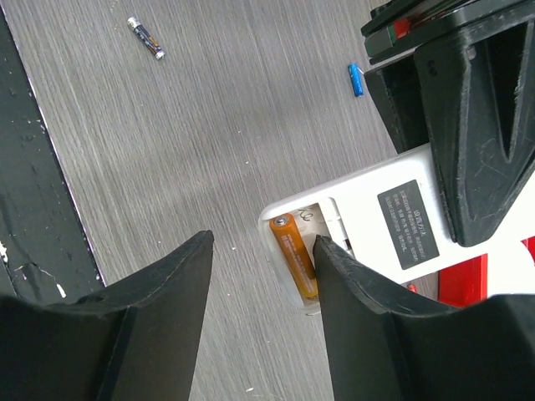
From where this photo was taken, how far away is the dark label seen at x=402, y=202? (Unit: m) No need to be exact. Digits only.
0.13
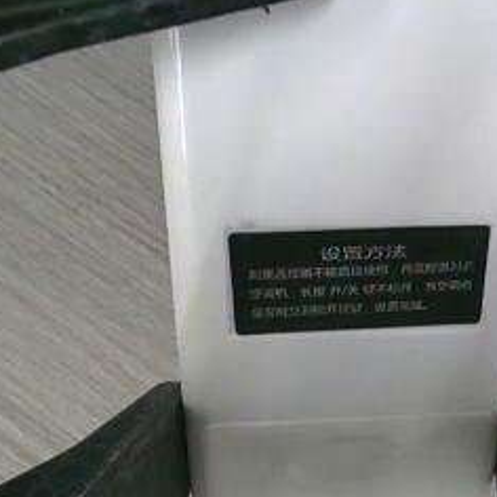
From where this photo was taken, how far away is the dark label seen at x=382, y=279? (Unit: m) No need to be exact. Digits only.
0.12
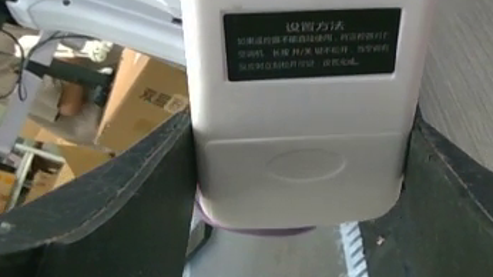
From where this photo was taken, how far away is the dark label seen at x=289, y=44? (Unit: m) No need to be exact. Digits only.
0.11
